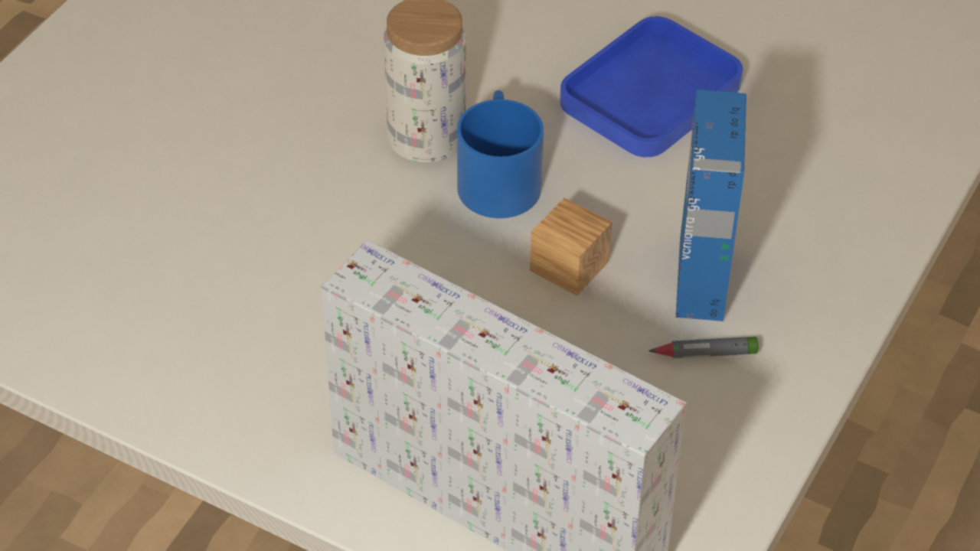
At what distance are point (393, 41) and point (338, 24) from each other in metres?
0.241

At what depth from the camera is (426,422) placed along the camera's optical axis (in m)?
1.611

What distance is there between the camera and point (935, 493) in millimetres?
2784

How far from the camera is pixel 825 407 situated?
176.7 centimetres

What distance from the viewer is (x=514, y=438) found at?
1.553 m

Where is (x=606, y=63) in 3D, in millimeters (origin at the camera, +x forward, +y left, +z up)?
(2054, -115, 209)

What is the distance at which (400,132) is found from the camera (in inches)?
76.27

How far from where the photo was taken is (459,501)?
5.442ft

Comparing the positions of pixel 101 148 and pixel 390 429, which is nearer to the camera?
pixel 390 429

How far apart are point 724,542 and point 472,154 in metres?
0.429

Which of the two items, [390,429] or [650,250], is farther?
[650,250]

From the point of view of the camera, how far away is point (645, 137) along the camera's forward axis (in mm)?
1984

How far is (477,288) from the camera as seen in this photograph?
6.088ft

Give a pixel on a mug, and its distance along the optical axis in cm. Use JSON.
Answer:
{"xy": [494, 175], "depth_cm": 187.3}

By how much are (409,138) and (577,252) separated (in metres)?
0.222

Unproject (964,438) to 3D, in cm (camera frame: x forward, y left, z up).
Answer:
(284.7, -65.0, -22.4)

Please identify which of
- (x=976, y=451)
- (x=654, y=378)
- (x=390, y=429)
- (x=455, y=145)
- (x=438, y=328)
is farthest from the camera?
(x=976, y=451)

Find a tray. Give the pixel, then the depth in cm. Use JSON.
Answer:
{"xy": [648, 85], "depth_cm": 203.4}

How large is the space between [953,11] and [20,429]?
4.636 feet
